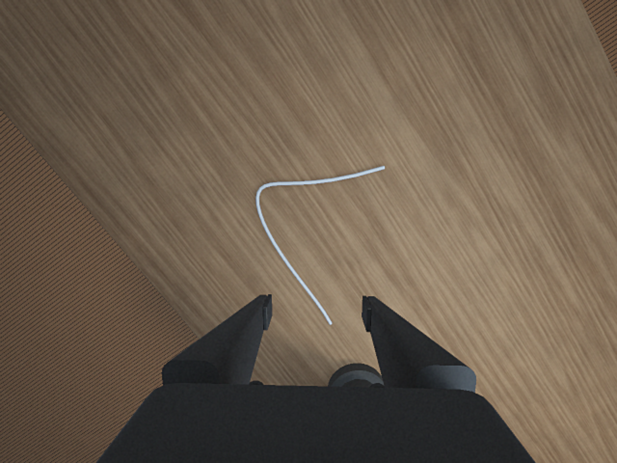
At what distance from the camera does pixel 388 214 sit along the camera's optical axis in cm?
40.0

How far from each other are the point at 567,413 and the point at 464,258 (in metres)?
0.32

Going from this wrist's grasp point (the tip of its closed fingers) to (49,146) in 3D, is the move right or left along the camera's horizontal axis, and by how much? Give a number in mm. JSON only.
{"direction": "left", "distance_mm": 348}

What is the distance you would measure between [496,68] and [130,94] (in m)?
0.47

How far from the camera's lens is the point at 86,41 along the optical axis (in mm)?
357

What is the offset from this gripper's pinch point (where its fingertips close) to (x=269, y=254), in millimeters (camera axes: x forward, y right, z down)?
(238, -61, -12)

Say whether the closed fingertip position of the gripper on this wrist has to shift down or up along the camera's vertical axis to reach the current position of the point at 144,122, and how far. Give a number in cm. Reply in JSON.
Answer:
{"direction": "up", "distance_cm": 18.7}

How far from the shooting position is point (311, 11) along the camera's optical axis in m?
0.35

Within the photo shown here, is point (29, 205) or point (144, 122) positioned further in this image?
point (29, 205)

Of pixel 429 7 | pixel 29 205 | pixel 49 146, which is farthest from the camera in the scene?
pixel 29 205

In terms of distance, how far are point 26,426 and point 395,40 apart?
231.5 centimetres

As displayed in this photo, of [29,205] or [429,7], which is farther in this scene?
[29,205]

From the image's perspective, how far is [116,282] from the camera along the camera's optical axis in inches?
53.14

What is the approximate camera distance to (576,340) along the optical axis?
43.9cm

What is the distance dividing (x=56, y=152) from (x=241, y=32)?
291mm

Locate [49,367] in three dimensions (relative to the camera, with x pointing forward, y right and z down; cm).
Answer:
(143.2, -129.0, 67.5)

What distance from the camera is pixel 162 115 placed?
37.4 centimetres

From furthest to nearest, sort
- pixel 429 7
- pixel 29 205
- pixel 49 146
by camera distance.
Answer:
1. pixel 29 205
2. pixel 49 146
3. pixel 429 7

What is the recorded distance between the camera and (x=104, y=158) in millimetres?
384

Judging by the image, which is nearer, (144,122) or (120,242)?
(144,122)

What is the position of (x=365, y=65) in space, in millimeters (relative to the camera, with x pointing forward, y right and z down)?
(364, 73, -211)

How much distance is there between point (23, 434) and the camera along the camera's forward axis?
4.938 feet

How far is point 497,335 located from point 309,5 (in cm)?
52.6

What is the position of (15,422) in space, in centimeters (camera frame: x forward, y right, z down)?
(149.0, -151.9, 98.8)

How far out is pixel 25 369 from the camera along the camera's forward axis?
4.704 ft

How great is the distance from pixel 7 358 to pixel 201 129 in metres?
1.87

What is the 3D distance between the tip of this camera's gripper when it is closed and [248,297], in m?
0.27
